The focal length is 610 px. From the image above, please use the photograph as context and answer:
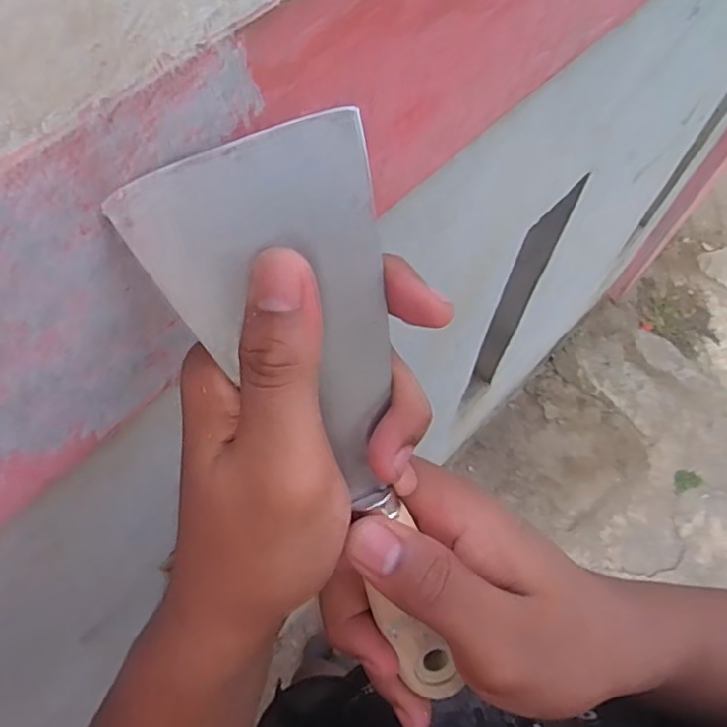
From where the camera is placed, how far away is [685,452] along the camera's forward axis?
1.738 metres

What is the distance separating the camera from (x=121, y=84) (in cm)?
14.2

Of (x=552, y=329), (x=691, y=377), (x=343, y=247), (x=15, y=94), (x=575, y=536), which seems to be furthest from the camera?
(x=691, y=377)

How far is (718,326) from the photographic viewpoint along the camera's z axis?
6.607 feet

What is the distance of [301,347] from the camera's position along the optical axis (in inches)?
6.58

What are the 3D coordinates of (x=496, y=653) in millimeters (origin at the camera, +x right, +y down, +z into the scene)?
(41, 91, 190)

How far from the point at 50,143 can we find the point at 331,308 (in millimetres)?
83

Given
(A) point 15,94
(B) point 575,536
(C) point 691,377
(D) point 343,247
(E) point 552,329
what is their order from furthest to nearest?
1. (C) point 691,377
2. (B) point 575,536
3. (E) point 552,329
4. (D) point 343,247
5. (A) point 15,94

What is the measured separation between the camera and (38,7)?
152 mm

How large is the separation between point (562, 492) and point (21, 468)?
1645mm

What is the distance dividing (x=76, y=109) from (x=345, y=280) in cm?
8.0

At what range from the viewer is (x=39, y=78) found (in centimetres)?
14.2

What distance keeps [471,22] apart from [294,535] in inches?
7.59

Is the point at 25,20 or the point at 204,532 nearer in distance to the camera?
the point at 25,20

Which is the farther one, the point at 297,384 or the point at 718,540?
the point at 718,540

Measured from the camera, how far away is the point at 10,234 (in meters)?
0.145

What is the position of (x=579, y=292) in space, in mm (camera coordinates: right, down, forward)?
(494, -162, 1372)

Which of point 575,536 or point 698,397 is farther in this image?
point 698,397

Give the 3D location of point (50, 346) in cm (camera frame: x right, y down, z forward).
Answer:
(-9.3, -0.5, 18.2)

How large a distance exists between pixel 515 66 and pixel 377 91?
105 mm

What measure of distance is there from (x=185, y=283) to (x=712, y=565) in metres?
1.917

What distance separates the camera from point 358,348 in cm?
18.9

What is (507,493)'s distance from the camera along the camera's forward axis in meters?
1.679
